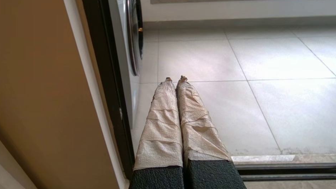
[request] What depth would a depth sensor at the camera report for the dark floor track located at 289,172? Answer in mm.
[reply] 1031
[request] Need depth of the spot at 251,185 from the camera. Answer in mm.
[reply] 991
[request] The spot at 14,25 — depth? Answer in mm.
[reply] 452
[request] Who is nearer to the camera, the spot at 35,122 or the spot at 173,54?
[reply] spot at 35,122
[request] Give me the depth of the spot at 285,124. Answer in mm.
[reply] 1269
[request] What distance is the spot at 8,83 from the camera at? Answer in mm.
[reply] 533
